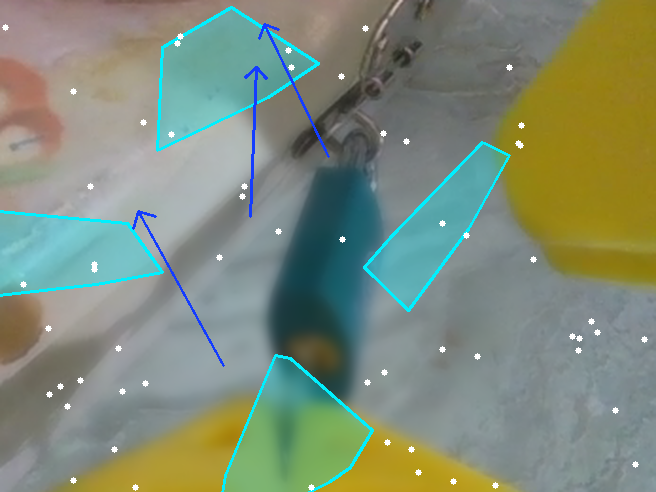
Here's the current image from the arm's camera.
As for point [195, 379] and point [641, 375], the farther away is point [641, 375].
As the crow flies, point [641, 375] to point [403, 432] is 2.9 inches.
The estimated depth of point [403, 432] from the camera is 6.2 inches.
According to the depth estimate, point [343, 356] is 3.9 inches from the camera.
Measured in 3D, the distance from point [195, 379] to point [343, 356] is 2.2 inches.
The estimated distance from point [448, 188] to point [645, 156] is 5.2 inches.
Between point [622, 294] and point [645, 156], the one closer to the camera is point [645, 156].
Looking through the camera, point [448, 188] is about 8.1 inches away.
